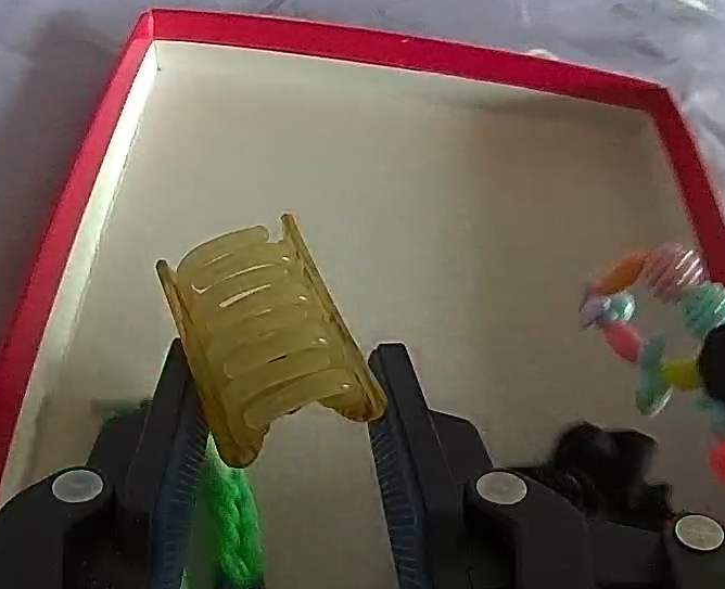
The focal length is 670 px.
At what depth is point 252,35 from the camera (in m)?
0.232

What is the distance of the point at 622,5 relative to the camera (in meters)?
0.302

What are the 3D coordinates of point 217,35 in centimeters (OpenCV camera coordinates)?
(-5.3, -9.5, 23.0)

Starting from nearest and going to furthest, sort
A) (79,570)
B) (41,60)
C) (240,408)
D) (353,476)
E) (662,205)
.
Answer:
(79,570)
(240,408)
(353,476)
(41,60)
(662,205)

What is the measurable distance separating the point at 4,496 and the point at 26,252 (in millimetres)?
72

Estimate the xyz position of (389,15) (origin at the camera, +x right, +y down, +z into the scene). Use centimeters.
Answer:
(1.3, -12.0, 27.3)

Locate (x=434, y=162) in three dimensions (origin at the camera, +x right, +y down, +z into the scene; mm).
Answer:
(26, -46, 234)

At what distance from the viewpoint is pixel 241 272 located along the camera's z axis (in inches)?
4.37

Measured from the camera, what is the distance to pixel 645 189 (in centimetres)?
24.4

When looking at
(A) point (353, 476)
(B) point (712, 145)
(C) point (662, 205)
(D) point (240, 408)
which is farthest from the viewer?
(B) point (712, 145)

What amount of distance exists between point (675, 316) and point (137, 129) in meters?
0.177

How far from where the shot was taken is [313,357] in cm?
10.3

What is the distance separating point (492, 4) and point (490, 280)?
14.7 centimetres

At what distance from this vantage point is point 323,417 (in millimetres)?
180

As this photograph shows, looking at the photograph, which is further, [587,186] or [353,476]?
[587,186]

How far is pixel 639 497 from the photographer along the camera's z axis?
0.161 m

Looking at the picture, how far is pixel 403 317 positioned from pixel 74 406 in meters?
0.097

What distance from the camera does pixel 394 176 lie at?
8.96 inches

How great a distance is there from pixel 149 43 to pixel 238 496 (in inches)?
6.37

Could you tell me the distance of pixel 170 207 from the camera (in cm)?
20.5

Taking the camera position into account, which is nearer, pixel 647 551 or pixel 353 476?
pixel 647 551

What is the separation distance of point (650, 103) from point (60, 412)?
0.241 metres

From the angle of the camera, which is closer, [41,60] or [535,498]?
[535,498]
